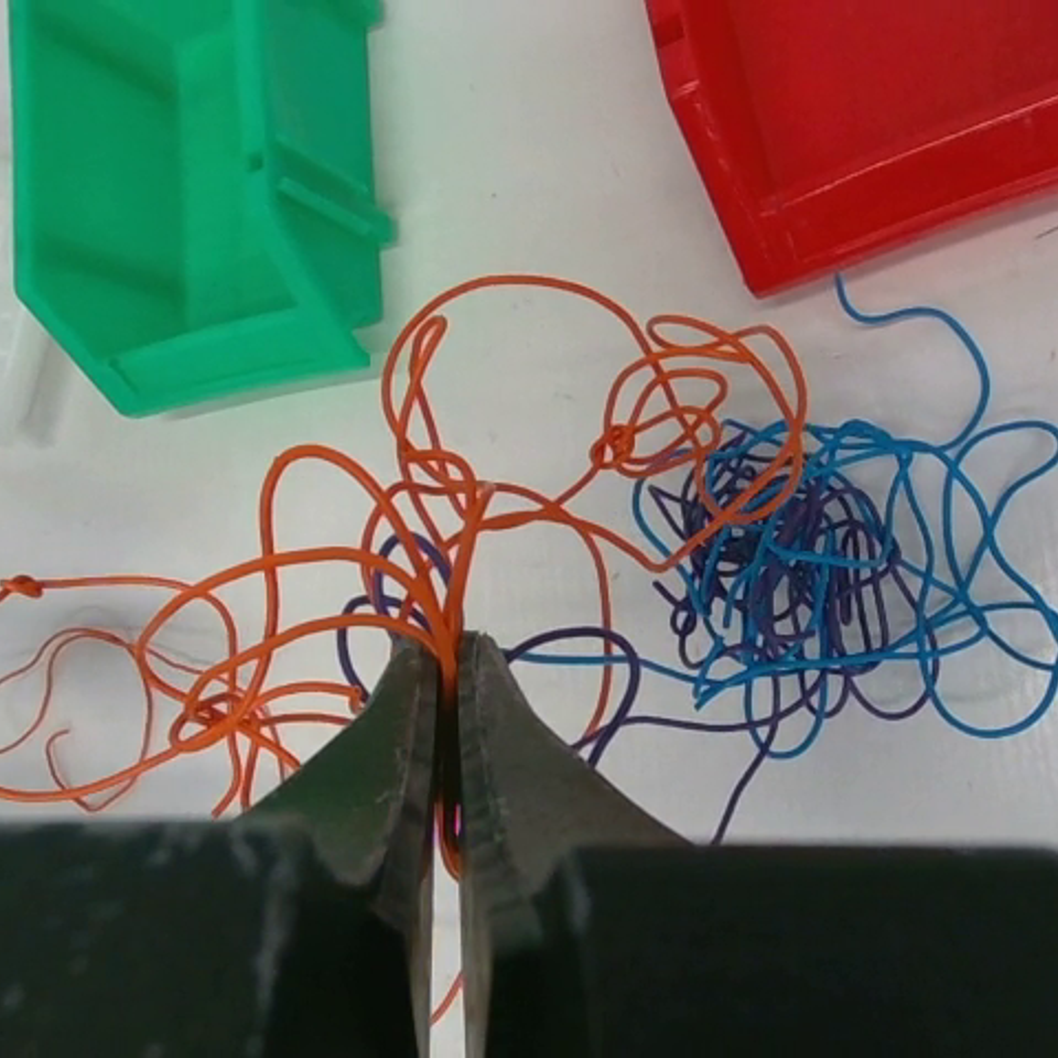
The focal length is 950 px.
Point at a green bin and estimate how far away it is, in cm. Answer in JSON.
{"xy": [201, 221], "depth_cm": 41.7}
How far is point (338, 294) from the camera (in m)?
0.34
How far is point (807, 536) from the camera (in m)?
0.28
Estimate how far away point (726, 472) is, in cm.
29.9
